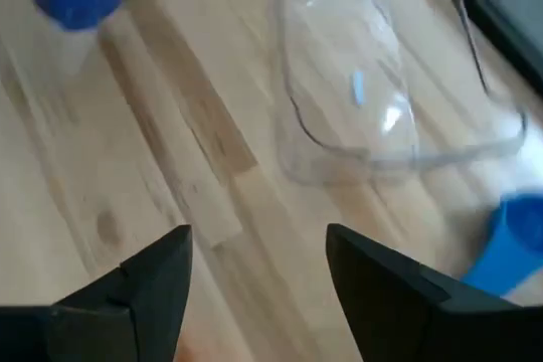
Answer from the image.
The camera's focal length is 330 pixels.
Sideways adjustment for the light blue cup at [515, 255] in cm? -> right 23.4
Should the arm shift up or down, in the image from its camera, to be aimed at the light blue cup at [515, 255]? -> down
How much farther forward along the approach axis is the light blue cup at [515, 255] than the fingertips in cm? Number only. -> 14.5
